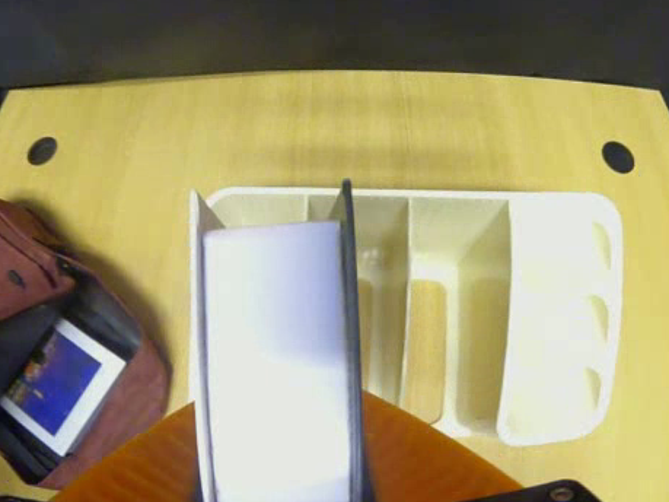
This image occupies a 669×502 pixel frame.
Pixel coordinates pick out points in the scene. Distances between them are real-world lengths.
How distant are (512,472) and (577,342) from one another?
0.23 metres

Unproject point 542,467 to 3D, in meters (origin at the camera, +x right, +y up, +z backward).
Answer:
(0.249, -0.289, -0.457)

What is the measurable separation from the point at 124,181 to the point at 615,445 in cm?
76.3

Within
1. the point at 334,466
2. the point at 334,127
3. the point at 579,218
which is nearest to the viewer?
the point at 334,466

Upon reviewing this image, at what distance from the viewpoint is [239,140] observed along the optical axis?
0.62 m

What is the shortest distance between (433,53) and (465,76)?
0.333 ft

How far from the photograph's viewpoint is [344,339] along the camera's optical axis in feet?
0.35

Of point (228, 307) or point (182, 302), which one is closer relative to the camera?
point (228, 307)

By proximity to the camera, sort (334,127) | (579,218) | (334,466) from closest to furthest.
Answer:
(334,466), (579,218), (334,127)

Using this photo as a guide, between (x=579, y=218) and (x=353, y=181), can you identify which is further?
(x=353, y=181)

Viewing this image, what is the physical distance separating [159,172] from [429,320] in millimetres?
413

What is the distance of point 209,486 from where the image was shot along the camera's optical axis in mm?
94

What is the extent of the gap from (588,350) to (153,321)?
467 mm

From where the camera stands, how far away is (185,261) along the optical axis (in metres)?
0.56

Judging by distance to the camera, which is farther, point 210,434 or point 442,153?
point 442,153

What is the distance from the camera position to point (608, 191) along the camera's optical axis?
1.837ft

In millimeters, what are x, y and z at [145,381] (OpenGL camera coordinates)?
(-199, -167, -466)

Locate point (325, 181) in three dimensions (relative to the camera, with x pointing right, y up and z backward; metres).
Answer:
(-0.010, 0.098, -0.587)

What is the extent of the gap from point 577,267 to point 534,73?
0.40 metres

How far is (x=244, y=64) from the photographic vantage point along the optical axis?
0.60 metres

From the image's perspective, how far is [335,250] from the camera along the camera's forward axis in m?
0.11

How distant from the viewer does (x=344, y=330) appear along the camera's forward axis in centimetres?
10.7

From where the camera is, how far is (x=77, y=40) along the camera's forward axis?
0.50 meters
